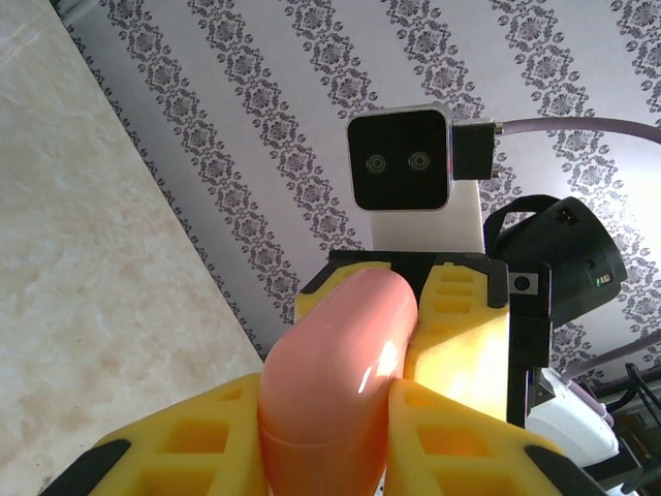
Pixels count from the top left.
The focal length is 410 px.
Operator: how far away is the spot at 158,258 from the camera in this shot
Report lengths in cm. A rough figure will do. Digits only.
Robot: 58
Operator: Is the spot at 337,411 further back in the scene than the spot at 272,50? Answer yes or no.
Robot: no
Operator: Determine whether the case located at 336,382 is located at a distance greater than 14 cm from the camera. Answer yes or no.
Robot: no
Operator: The spot at 314,321 and the spot at 198,350: which of them is farther from the lens?
Robot: spot at 198,350
Operator: depth from camera for the spot at 314,460
Report lengths in cm. A rough figure will do. Digits only.
Robot: 7
